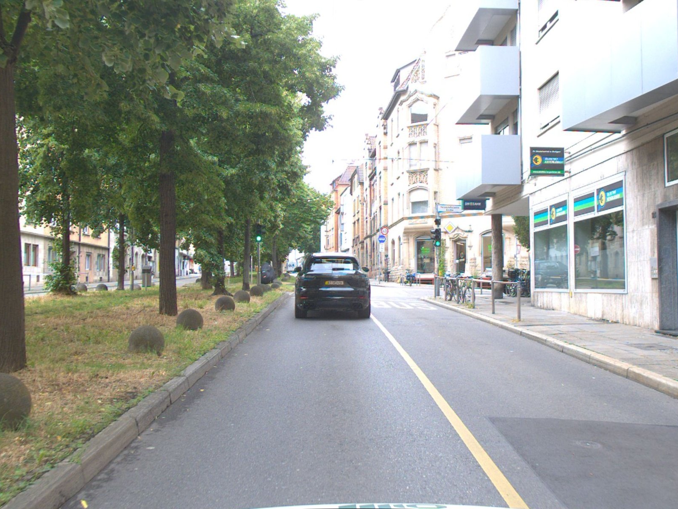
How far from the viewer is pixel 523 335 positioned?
47.5 feet

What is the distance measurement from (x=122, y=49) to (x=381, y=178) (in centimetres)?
6243

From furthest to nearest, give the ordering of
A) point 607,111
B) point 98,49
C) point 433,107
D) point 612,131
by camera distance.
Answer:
1. point 433,107
2. point 612,131
3. point 607,111
4. point 98,49

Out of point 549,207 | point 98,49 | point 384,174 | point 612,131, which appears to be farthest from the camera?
point 384,174

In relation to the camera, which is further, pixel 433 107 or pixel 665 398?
pixel 433 107

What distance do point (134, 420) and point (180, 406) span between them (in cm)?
126

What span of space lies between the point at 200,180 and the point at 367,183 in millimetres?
64271

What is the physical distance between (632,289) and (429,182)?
122 ft

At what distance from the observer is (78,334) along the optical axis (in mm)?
10822

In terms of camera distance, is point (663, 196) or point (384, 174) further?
point (384, 174)

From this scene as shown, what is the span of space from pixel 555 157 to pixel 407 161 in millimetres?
34723

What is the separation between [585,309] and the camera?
58.4 feet

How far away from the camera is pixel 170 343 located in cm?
1020

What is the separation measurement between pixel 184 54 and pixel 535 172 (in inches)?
529

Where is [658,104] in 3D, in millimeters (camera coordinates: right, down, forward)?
(6474, -2901, 13687)

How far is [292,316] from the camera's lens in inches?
722

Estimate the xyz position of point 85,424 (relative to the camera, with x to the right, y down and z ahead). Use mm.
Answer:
(-1926, 1231, 5264)

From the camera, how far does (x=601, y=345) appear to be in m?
11.5

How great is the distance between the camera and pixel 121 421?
5.75m

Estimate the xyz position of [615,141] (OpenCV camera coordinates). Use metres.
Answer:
(6.51, -2.53, 15.96)

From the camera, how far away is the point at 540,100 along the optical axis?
2149cm

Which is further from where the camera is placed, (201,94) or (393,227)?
(393,227)

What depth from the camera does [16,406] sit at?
5.21m
